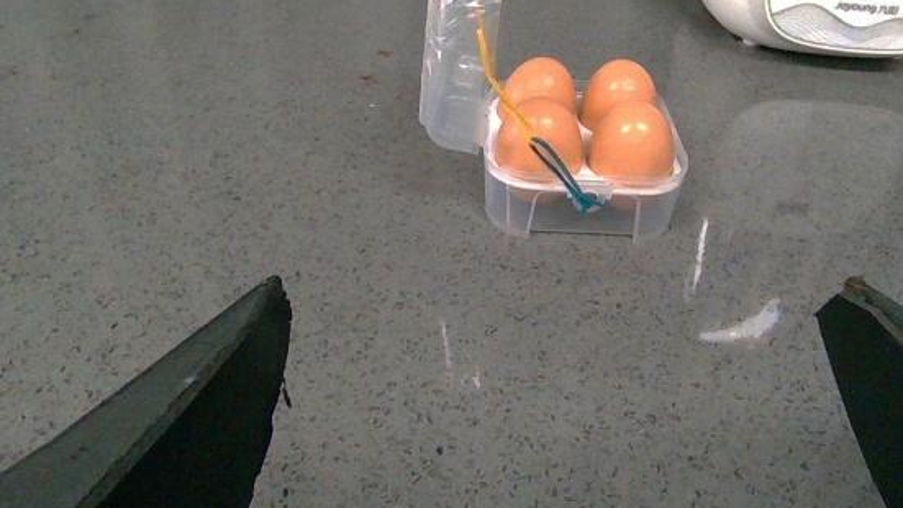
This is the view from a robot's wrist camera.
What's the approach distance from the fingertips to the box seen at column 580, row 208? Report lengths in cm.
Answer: 18.1 centimetres.
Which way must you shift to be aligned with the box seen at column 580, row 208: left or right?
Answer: Right.
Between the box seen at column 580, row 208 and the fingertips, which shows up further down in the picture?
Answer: The fingertips.
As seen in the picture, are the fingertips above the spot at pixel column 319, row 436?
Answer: Yes.
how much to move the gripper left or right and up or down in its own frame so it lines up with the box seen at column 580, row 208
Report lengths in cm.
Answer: 3.1 centimetres right, 10.4 centimetres down.
